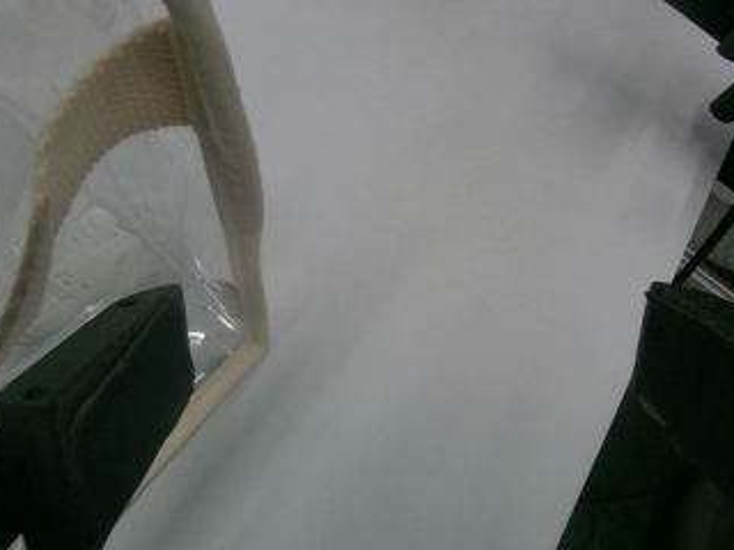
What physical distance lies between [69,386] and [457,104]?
349 millimetres

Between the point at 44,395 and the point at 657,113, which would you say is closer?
the point at 44,395

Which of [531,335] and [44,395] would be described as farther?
[531,335]

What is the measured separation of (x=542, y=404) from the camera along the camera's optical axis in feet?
0.90

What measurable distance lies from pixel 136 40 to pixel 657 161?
1.406 feet

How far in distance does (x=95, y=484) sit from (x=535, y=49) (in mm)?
459

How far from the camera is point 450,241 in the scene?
0.30m

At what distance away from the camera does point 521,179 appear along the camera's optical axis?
34.8 cm

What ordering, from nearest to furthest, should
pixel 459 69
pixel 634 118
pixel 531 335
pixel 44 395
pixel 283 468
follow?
pixel 44 395 < pixel 283 468 < pixel 531 335 < pixel 459 69 < pixel 634 118

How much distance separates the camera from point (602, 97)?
1.375 feet

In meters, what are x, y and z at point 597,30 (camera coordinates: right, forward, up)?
(0.216, 0.465, 0.229)

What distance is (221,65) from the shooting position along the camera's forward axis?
0.249ft

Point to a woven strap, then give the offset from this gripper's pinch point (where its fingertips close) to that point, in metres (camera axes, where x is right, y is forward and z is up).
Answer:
(92, 113), offset (-0.049, -0.040, 0.032)

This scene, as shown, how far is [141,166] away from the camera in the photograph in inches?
10.44

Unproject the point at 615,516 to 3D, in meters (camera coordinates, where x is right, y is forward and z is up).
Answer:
(0.198, 0.395, -0.193)

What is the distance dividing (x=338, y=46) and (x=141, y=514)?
30.9cm

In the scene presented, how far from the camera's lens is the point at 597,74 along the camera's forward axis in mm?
434

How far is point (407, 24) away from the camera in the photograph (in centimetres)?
38.7
